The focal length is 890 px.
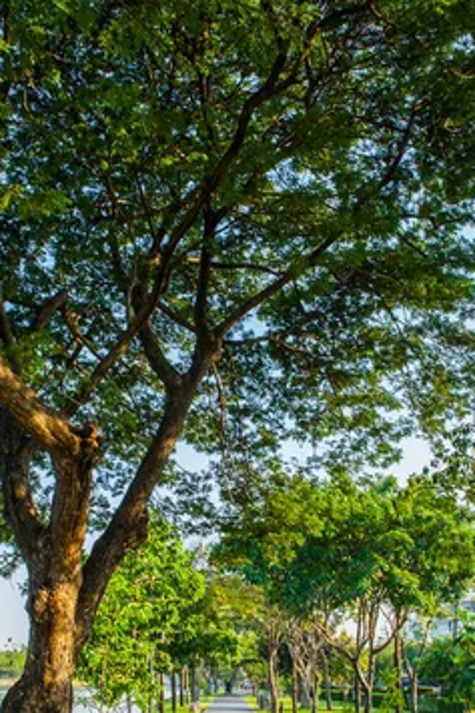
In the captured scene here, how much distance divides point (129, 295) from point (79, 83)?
2.74m

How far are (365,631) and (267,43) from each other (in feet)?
112

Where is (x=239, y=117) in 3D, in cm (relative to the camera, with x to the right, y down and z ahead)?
(1, -255, 976)

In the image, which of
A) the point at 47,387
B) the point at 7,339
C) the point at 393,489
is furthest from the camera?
the point at 393,489

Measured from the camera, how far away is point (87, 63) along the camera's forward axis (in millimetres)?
9583

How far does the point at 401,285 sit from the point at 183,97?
3564mm

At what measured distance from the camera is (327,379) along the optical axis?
14.5 meters

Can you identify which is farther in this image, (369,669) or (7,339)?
(369,669)

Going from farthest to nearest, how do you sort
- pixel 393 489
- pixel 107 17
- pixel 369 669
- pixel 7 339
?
1. pixel 369 669
2. pixel 393 489
3. pixel 7 339
4. pixel 107 17

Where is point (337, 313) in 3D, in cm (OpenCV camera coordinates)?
(144, -61, 1300)

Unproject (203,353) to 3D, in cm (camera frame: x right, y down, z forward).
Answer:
(-47, -3, 1229)

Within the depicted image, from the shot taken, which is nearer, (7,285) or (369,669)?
(7,285)

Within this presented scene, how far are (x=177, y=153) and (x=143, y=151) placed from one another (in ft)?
1.89

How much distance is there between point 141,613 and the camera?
22306 mm

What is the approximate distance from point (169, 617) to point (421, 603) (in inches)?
454

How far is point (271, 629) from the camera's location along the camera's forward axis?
46111 millimetres

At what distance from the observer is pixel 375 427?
15.0 meters

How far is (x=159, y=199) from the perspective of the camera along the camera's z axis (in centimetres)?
1191

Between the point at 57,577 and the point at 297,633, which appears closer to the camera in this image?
the point at 57,577

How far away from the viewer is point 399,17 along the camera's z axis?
9551 millimetres

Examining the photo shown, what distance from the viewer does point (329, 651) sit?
52407mm

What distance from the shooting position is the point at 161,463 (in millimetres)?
12308

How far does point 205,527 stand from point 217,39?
28.1 ft
